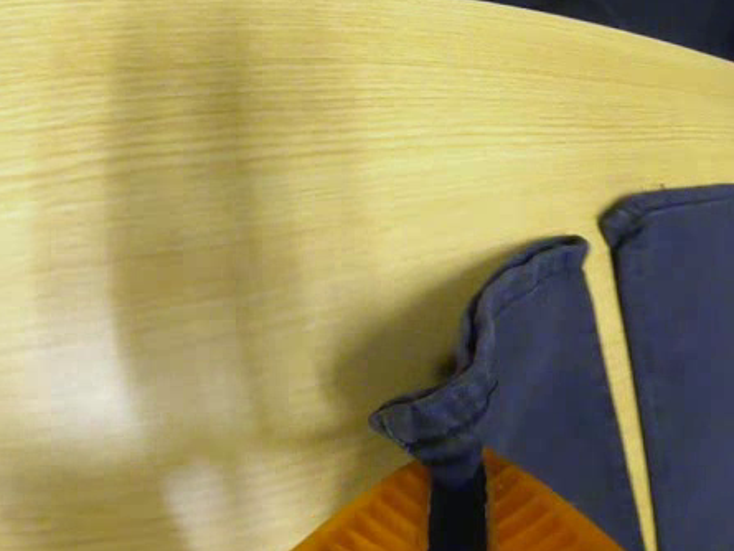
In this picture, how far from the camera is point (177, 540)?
Approximately 0.163 m.
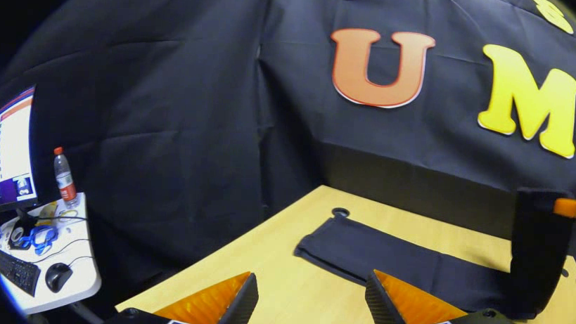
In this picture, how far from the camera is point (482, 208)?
Approximately 0.440 m.
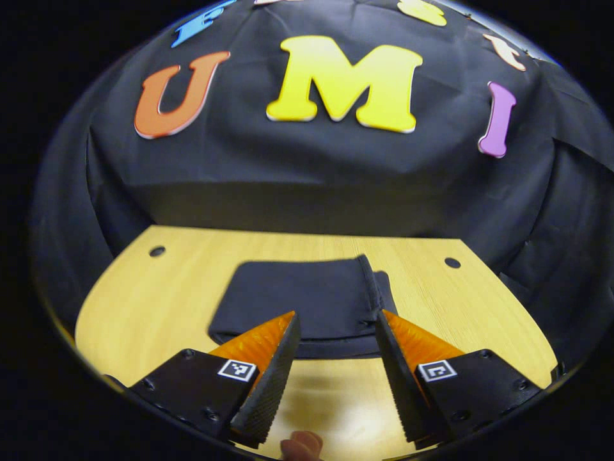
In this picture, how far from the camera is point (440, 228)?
Approximately 0.539 m.
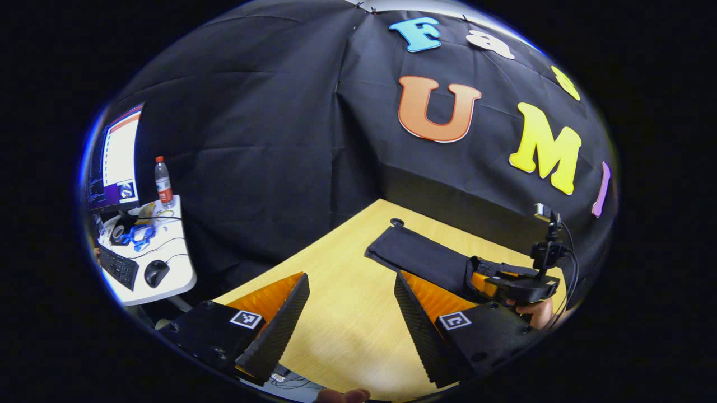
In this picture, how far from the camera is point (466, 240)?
Approximately 0.564 m.
